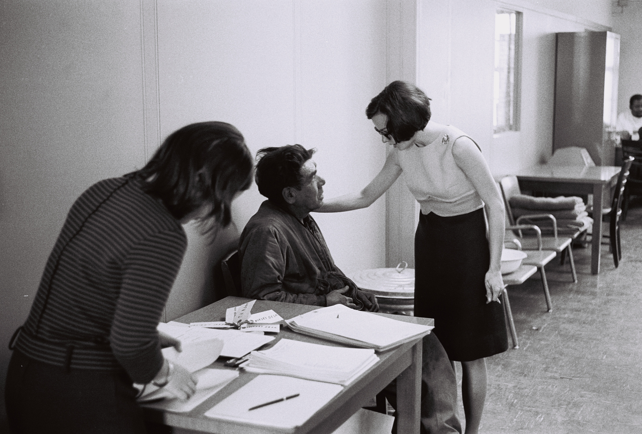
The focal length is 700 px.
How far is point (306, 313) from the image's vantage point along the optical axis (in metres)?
2.36

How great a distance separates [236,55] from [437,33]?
2.21 meters

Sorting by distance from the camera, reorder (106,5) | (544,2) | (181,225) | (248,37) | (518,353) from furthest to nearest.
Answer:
(544,2) > (518,353) > (248,37) > (106,5) > (181,225)

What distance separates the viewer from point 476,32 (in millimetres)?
5668

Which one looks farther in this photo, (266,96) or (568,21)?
(568,21)

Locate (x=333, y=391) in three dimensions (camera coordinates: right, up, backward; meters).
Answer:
(0.03, -0.43, -1.72)

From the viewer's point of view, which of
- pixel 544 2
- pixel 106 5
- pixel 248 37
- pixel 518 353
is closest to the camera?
pixel 106 5

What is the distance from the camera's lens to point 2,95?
1939 mm

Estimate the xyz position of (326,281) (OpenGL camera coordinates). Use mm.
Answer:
(24, -268, -2910)

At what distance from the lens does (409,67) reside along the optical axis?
4.50 m

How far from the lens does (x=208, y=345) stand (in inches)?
71.4

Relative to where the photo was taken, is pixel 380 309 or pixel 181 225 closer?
pixel 181 225

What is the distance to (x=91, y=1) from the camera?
88.4 inches

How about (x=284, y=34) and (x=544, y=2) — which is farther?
(x=544, y=2)

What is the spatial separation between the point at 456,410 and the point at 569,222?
374 centimetres

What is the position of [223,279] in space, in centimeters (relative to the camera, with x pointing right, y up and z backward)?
(-41, -26, -296)

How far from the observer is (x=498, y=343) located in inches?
113

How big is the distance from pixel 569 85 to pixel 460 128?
3.63 m

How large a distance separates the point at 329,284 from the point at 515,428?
3.76 feet

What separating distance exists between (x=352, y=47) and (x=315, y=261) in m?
1.64

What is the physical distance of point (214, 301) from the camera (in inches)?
116

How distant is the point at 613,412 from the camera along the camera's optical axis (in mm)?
3406

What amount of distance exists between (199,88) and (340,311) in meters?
1.10
